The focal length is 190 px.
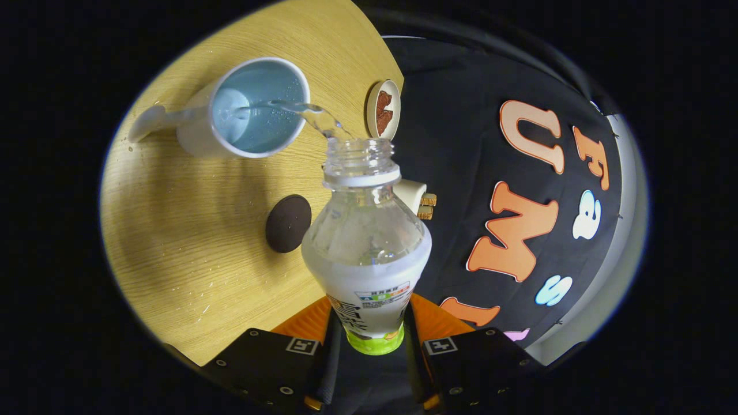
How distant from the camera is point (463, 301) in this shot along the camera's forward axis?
0.599m

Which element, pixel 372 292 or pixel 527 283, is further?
pixel 527 283

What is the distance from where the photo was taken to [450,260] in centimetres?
60.3

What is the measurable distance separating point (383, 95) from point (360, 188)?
0.501m

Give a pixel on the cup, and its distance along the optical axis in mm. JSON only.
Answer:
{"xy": [249, 114], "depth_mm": 144}

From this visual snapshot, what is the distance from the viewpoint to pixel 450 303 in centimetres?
61.8

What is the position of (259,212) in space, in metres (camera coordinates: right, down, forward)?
(-0.163, -0.004, 0.232)

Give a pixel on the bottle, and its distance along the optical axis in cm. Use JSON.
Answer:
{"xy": [366, 230], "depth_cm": 7.4}

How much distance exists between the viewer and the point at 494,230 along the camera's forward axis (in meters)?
0.537

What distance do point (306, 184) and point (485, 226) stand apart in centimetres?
55.1

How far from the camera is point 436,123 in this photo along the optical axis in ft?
1.897

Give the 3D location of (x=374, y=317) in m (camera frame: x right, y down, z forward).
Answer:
(0.000, 0.065, 0.091)

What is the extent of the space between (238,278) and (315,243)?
0.797ft

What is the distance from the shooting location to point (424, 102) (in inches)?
22.93

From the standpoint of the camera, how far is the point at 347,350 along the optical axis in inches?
30.06

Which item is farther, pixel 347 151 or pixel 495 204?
pixel 495 204

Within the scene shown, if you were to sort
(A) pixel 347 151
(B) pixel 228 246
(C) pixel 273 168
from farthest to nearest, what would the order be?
(C) pixel 273 168 > (B) pixel 228 246 > (A) pixel 347 151

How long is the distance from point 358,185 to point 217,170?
0.190m

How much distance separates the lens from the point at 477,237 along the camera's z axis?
0.563m
